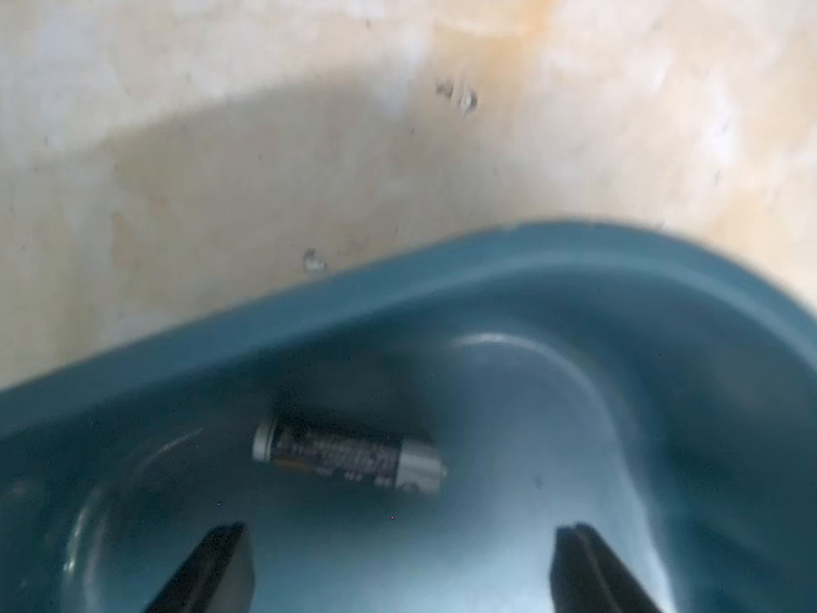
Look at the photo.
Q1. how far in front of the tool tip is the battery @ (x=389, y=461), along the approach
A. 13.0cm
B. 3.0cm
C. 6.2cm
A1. B. 3.0cm

